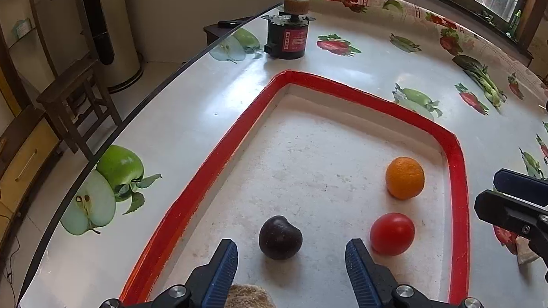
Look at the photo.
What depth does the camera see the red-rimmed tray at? about 194 mm
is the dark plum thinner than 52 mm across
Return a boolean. true
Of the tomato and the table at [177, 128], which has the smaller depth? the tomato
